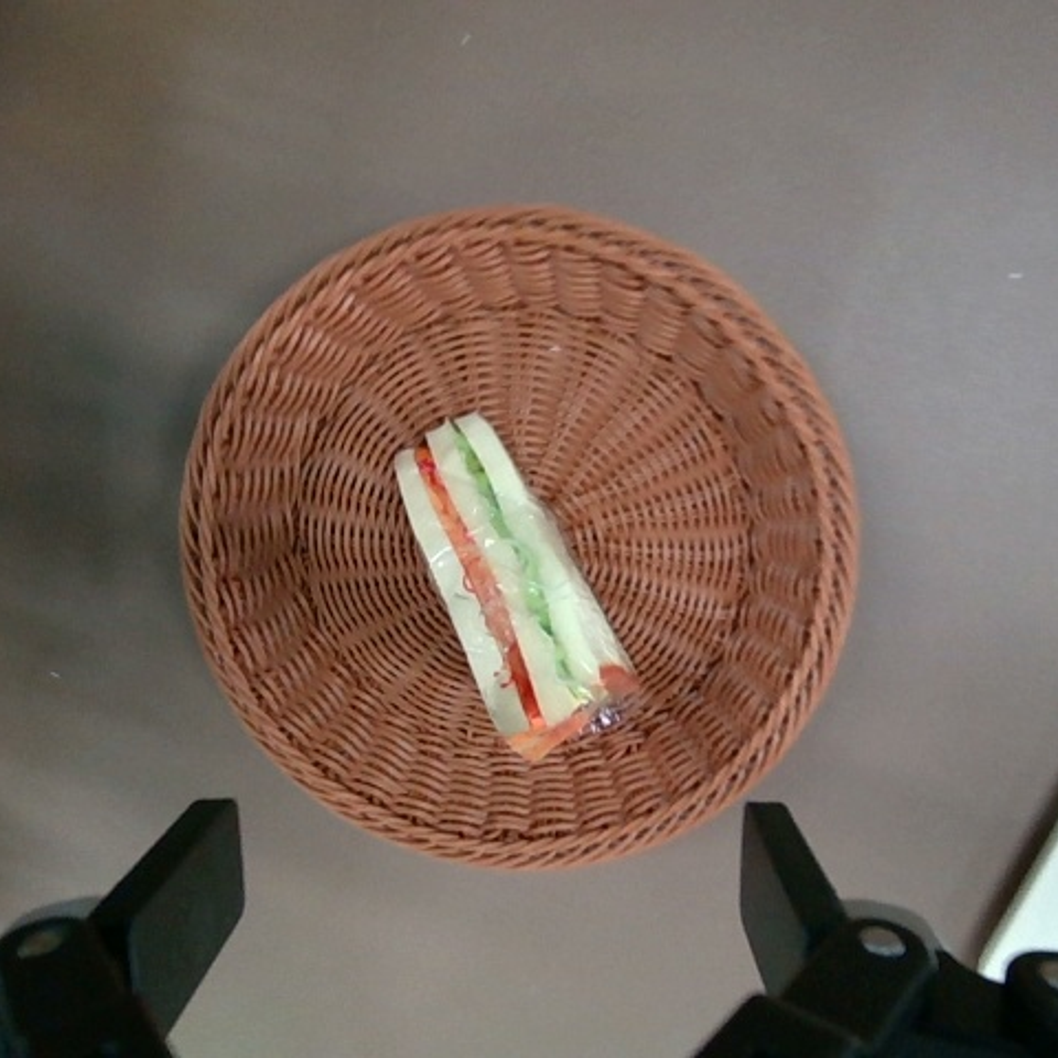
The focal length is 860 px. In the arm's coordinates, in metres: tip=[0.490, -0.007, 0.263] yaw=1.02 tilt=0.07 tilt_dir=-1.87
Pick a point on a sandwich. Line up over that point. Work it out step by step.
Sandwich: pixel (510, 589)
Going straight down, the gripper lands at: (556, 599)
Offset right in the image ≈ -0.018 m
Offset up in the image ≈ 0.003 m
Image right, in the arm's axes = (cos(yaw), sin(yaw)) = (cos(1.02), sin(1.02)) = (0.523, 0.852)
Image up, in the arm's axes = (-sin(yaw), cos(yaw)) = (-0.852, 0.523)
Move = offset right * image right + offset up * image up = -0.018 * (0.523, 0.852) + 0.003 * (-0.852, 0.523) = (-0.012, -0.014) m
Goal = tip + move = (0.490, -0.007) + (-0.012, -0.014) = (0.478, -0.021) m
Distance to move = sqrt((-0.012)^2 + (-0.014)^2) = 0.018 m
Lined up to begin with (within 0.02 m)? 0.018 < 0.02, so yes
